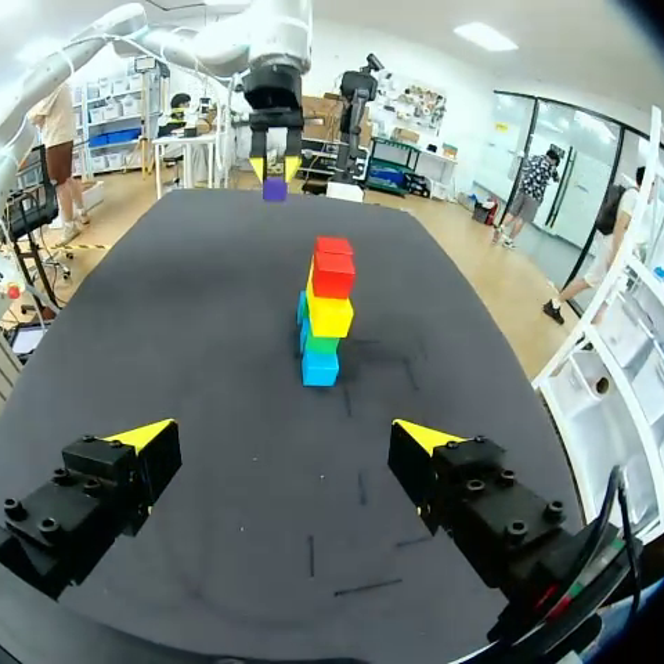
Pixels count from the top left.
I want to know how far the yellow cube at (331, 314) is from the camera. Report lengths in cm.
24.9 centimeters

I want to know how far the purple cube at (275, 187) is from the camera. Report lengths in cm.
37.0 centimeters

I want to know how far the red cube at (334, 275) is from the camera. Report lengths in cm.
24.1 centimeters

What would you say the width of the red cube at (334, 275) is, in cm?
3.5 centimeters

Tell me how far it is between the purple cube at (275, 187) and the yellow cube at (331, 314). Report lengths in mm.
223 millimeters

